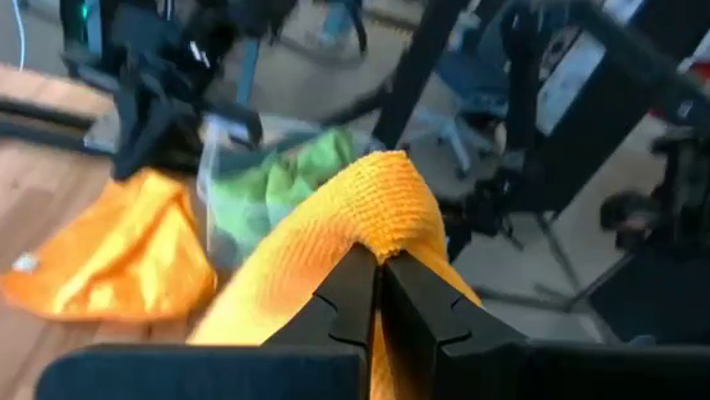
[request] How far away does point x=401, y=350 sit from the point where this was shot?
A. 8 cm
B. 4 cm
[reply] A. 8 cm
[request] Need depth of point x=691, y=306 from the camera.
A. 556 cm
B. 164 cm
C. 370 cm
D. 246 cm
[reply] B. 164 cm
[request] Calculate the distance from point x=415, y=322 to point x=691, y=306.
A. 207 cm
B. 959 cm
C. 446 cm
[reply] A. 207 cm
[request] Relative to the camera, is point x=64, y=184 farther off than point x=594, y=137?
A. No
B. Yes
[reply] A. No
